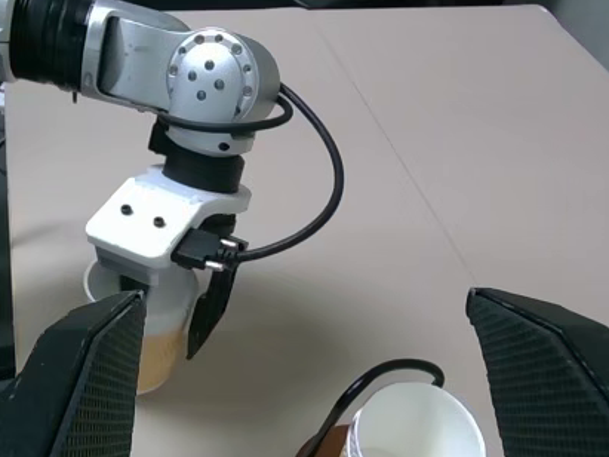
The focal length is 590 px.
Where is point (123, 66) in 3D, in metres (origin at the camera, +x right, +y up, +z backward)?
(-0.099, 0.089, -0.316)

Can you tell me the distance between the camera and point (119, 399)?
0.084 metres

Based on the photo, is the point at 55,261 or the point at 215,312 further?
the point at 55,261

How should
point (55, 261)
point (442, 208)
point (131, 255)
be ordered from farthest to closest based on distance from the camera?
point (442, 208) > point (55, 261) > point (131, 255)

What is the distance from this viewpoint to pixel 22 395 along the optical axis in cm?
6.5

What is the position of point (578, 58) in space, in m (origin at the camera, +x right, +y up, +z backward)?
(0.390, 0.243, -0.886)

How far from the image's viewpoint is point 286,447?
16.10 inches

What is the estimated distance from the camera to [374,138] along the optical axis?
657mm

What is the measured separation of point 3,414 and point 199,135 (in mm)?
268

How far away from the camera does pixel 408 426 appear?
34.1 centimetres

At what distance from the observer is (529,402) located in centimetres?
8.7

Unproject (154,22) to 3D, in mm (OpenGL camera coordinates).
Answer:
(-81, 111, -313)

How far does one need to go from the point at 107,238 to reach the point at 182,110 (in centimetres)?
7.9

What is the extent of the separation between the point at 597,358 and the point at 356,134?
1.936 ft

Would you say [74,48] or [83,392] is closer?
[83,392]

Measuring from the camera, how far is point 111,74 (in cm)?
31.9

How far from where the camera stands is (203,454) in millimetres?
392

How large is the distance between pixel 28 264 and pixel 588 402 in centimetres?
46.4

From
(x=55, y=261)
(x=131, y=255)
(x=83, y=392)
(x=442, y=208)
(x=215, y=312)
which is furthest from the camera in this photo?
(x=442, y=208)

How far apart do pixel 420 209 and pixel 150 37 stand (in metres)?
0.357

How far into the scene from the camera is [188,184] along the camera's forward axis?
33.1 centimetres
